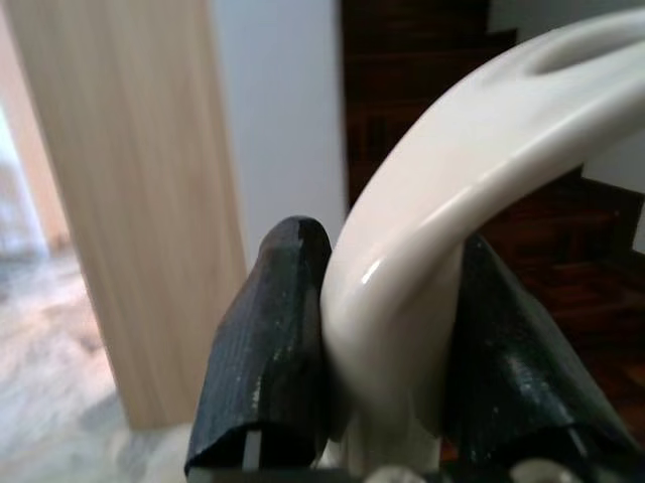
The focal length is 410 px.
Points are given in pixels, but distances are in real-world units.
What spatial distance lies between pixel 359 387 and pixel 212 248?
927 mm

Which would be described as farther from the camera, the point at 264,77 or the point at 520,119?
the point at 264,77

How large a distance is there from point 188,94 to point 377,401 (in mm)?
891

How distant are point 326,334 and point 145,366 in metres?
1.140

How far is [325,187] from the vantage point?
48.7 centimetres

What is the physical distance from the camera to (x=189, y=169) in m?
0.886

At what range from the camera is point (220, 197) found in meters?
0.912

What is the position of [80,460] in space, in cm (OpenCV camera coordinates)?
(-61.7, 58.1, 105.2)

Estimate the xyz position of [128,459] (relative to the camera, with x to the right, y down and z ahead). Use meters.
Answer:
(-0.489, 0.573, 1.040)

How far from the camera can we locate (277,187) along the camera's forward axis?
48.3cm

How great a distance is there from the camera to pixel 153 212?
90.8 cm

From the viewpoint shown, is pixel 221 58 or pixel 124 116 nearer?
pixel 221 58

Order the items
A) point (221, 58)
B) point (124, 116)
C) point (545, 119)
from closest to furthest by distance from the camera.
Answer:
point (545, 119)
point (221, 58)
point (124, 116)

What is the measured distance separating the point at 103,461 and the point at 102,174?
2.400 ft

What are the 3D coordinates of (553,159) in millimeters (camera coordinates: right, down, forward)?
(38, -12, 66)

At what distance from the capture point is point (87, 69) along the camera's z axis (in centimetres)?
82.9

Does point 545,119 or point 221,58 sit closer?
point 545,119

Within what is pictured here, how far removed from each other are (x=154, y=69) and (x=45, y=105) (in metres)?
0.231

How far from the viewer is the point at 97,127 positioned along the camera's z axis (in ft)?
2.784

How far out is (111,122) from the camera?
0.849m

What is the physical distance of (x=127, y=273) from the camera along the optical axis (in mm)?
953

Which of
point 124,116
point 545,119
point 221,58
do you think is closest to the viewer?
point 545,119
